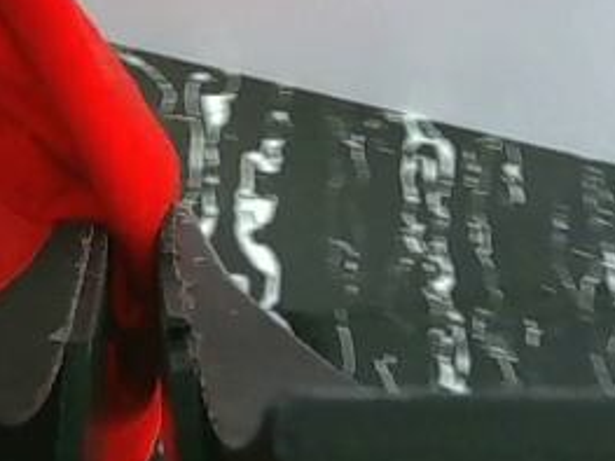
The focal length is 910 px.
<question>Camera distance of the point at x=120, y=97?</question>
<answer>13.2 cm.</answer>
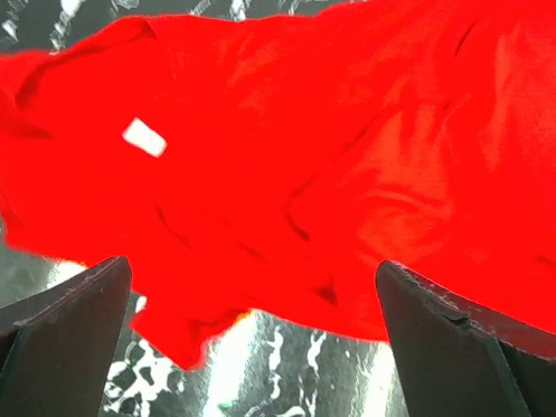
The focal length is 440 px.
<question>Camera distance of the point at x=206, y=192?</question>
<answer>33.9 cm.</answer>
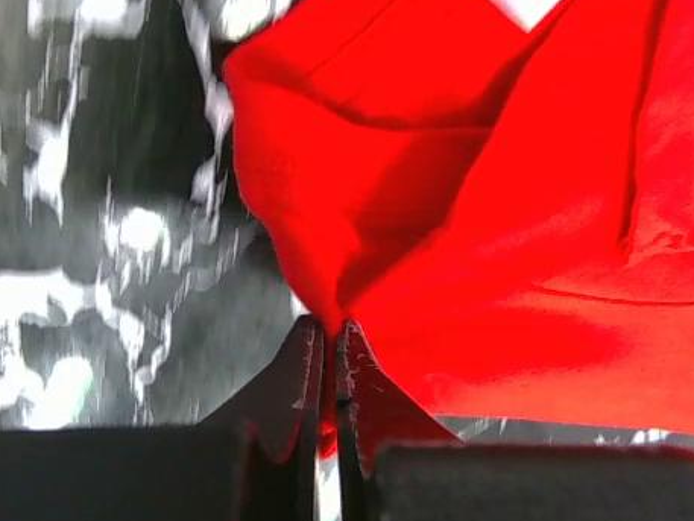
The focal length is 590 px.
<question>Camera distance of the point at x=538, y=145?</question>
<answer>14.8 cm.</answer>
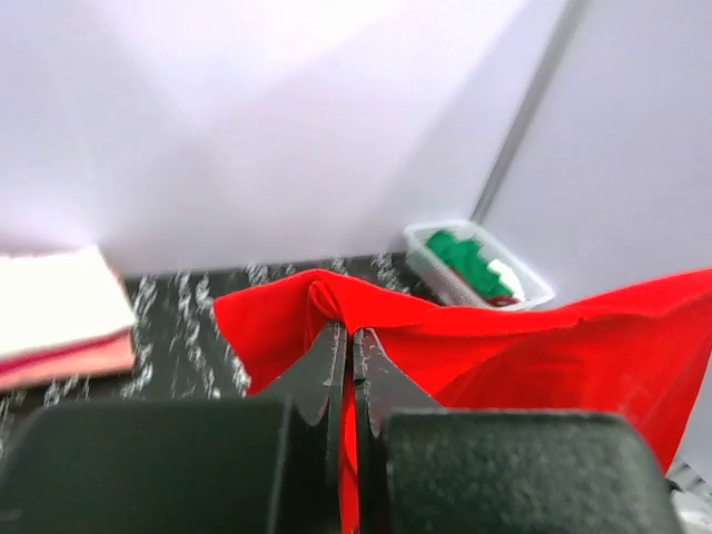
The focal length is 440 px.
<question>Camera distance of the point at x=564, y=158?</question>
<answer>102.8 cm.</answer>
